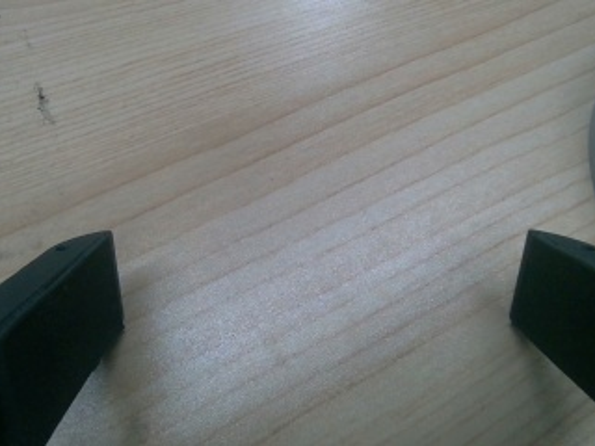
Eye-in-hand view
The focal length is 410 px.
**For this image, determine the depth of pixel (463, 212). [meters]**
0.112 m.

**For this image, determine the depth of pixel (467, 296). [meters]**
0.102 m.

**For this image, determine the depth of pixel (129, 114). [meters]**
0.121 m.

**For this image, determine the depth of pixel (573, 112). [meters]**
0.129 m.

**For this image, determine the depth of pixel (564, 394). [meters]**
0.093 m.

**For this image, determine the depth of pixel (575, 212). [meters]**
0.114 m.

